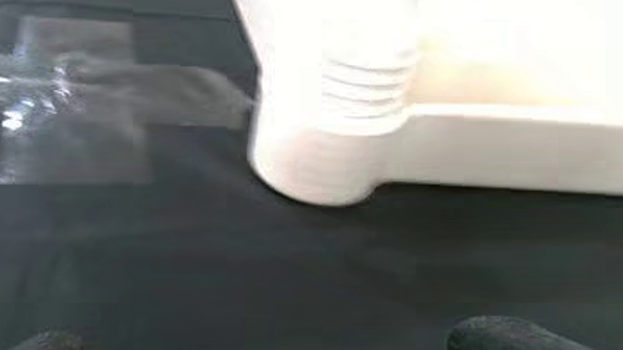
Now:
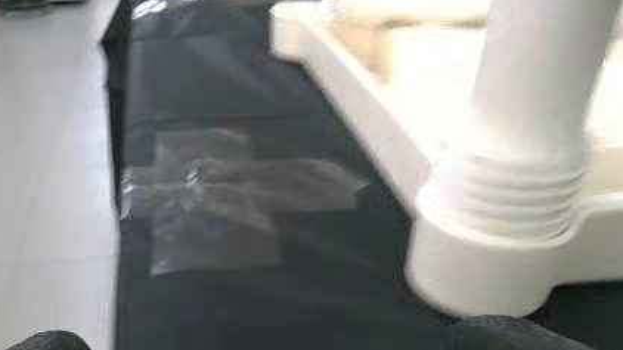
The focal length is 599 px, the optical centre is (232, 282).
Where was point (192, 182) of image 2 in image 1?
[59, 79]
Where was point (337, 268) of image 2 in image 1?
[210, 191]
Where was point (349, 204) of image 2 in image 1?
[229, 121]
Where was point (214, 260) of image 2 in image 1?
[75, 172]
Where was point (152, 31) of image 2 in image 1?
out of view
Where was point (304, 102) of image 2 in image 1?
[198, 2]
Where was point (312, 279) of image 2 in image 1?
[181, 202]
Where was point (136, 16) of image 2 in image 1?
out of view
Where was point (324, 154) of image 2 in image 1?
[211, 63]
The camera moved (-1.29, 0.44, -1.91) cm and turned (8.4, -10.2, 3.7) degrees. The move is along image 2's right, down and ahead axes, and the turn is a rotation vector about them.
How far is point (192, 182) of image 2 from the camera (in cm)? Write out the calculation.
Same point in image 1: (59, 79)
Lens distortion: small
Without the rotation = (59, 79) rotated by (-8.4, 10.2, -3.7) degrees = (165, 186)
Shift in x = 165 - 192 = -27 px
Pixels from centre = 165 - 232 = -67 px
Depth = (focal length · move right - pixels from centre · move ahead) / shift = (599 · (-1.29) - (-67) · (-1.91)) / (-27) = (-772.71 - 127.97) / (-27) = -900.68 / (-27) = 33.4 cm
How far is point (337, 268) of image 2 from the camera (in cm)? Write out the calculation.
Same point in image 1: (210, 191)
Lens distortion: small
Without the rotation = (210, 191) rotated by (-8.4, 10.2, -3.7) degrees = (314, 277)
Shift in x = 314 - 337 = -23 px
Pixels from centre = 314 - 232 = 82 px
Depth = (focal length · move right - pixels from centre · move ahead) / shift = (599 · (-1.29) - 82 · (-1.91)) / (-23) = (-772.71 - (-156.62)) / (-23) = -616.09 / (-23) = 26.8 cm
